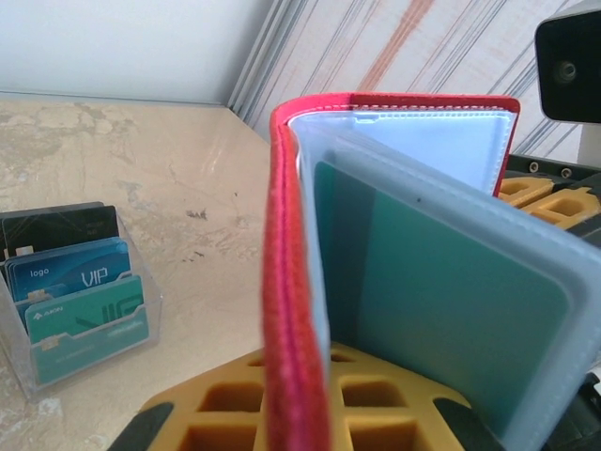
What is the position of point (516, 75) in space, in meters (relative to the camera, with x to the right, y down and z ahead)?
(0.363, -0.243, 0.598)

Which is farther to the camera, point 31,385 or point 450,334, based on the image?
point 31,385

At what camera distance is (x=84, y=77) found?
0.64 meters

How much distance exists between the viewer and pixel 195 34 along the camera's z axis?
0.74 m

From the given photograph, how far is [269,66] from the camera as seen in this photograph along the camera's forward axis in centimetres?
83.0

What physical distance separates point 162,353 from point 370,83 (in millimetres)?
621

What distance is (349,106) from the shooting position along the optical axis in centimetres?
9.5

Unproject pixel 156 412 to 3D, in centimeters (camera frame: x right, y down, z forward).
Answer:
(-2.3, 3.2, 6.1)

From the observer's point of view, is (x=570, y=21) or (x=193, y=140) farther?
(x=193, y=140)

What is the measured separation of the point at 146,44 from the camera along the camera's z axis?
682mm

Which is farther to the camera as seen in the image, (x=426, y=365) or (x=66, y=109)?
(x=66, y=109)

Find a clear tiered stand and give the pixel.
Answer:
[19, 348]

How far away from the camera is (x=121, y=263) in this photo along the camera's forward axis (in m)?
0.32

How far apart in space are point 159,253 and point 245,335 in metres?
0.14

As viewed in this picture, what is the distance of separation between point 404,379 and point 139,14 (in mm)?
747

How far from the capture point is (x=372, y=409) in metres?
0.06

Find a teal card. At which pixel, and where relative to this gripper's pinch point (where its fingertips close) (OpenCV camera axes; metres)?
(441, 319), offset (0.026, -0.016, -0.025)

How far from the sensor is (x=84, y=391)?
0.912 ft

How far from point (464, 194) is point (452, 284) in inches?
0.63
